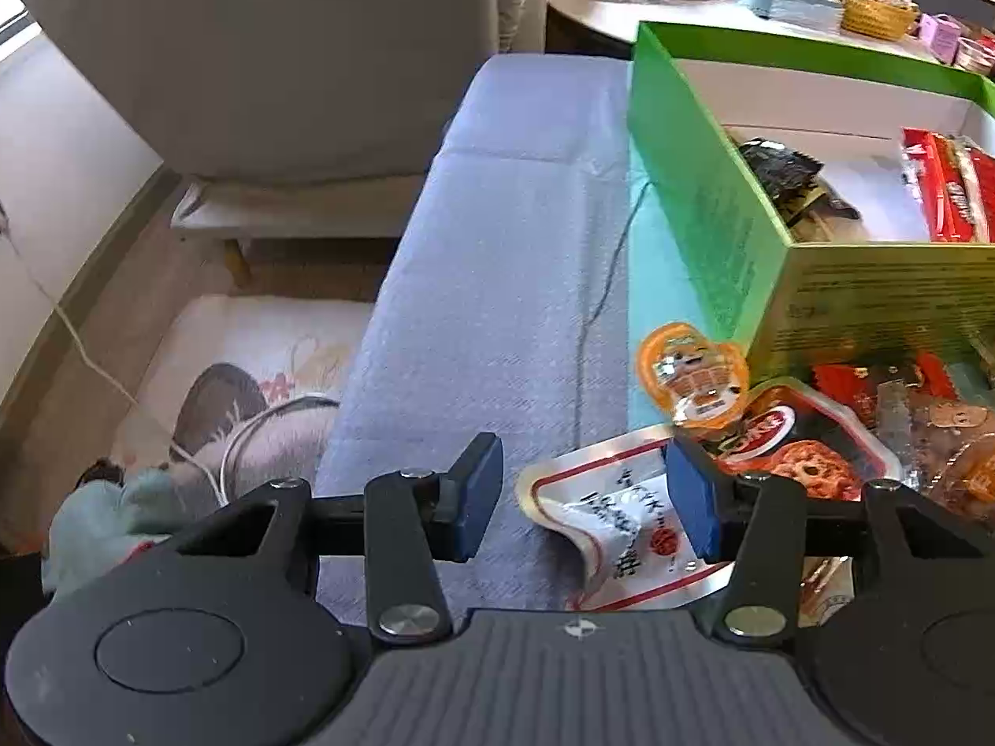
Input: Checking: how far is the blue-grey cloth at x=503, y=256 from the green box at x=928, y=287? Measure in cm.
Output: 17.6
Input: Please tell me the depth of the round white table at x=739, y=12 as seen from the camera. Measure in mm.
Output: 922
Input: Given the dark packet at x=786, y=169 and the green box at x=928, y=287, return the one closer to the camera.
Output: green box
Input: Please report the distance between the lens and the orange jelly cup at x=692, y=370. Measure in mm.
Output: 200
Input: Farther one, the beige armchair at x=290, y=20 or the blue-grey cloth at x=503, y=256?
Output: beige armchair
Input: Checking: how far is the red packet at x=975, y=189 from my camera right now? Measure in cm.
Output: 25.8
